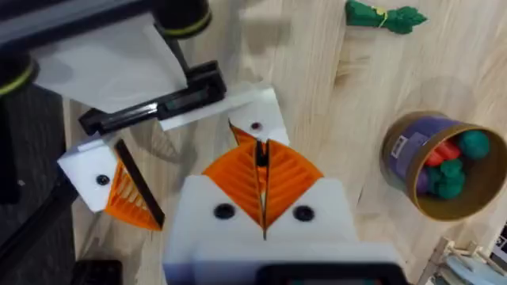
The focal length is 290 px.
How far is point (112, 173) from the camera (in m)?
0.228
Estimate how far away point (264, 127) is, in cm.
23.0
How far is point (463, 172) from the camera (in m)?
0.429
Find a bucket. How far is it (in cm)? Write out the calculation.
Location: (423, 129)
Edges: (426, 214), (456, 120)
Size in pixels = sqrt((456 - 426)^2 + (214 - 120)^2) = 99 px
True size: about 13.7 cm
Depth = focal length * true size / size in pixels = 290 * 13.7 / 99 = 40.1 cm
